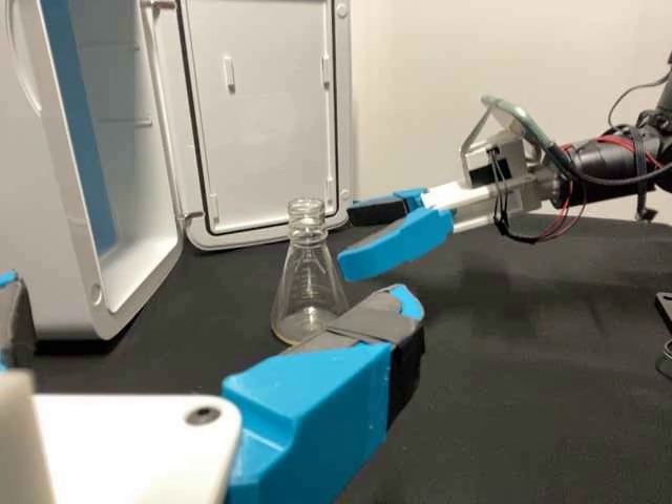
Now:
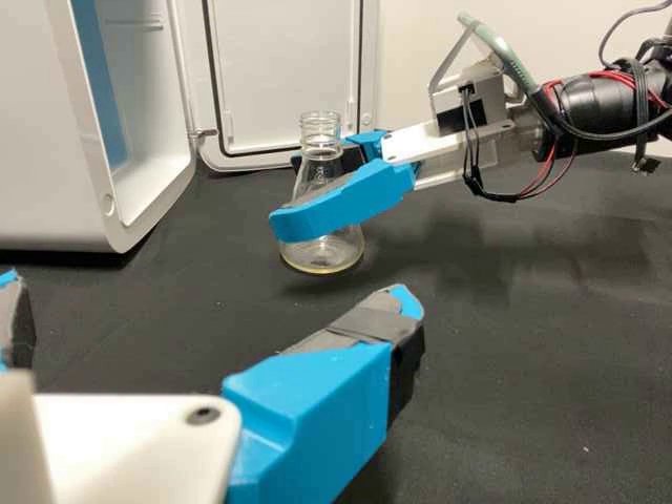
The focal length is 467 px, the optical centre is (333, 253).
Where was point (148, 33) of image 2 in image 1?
[138, 129]
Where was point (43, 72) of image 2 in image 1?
[39, 176]
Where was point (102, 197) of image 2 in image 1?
[90, 287]
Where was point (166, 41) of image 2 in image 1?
[155, 136]
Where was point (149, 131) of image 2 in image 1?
[138, 216]
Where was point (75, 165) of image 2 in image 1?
[65, 257]
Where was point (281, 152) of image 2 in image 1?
[267, 229]
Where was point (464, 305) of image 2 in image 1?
[440, 376]
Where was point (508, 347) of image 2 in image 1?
[483, 418]
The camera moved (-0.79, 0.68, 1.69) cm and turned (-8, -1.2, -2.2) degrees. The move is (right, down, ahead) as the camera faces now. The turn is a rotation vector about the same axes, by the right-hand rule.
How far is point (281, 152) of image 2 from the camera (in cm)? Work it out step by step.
Same point in image 1: (267, 229)
Lens distortion: small
Corrected for the turn = (267, 229) rotated by (8, 1.2, 2.2) degrees = (278, 160)
Disparity in y = 160 - 152 = 8 px, too small to triangulate
Depth by eye: about 57.2 cm
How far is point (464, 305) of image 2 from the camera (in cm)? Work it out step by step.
Same point in image 1: (440, 376)
Lens distortion: small
Corrected for the turn = (440, 376) rotated by (8, 1.2, 2.2) degrees = (444, 313)
Disparity in x = 444 - 464 = -20 px
Pixels from centre = 444 - 333 = 111 px
Depth = (focal length * move right - pixels from centre * move ahead) / disparity = (467 * (-0.79) - 111 * 1.69) / (-20) = (-368.93 - 187.59) / (-20) = -556.52 / (-20) = 27.8 cm
